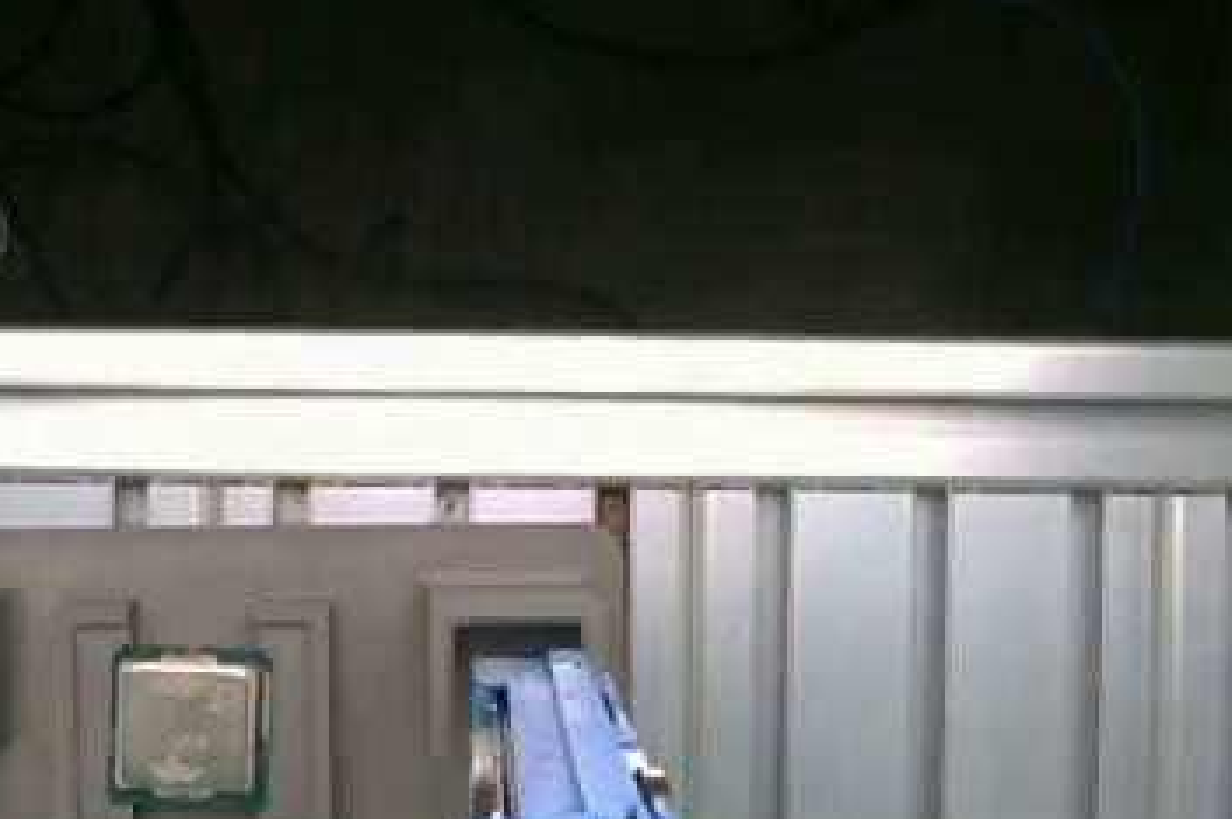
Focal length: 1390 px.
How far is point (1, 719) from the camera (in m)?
0.324
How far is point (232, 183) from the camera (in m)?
1.171
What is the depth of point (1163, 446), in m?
0.346
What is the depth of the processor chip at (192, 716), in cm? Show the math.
Actual size ≈ 3.6 cm
Edge pixels: (192, 649), (192, 803)
Size in pixels = 803 - 649 = 154 px
Depth = focal length * actual size / size in pixels = 1390 * 3.6 / 154 = 32.5 cm
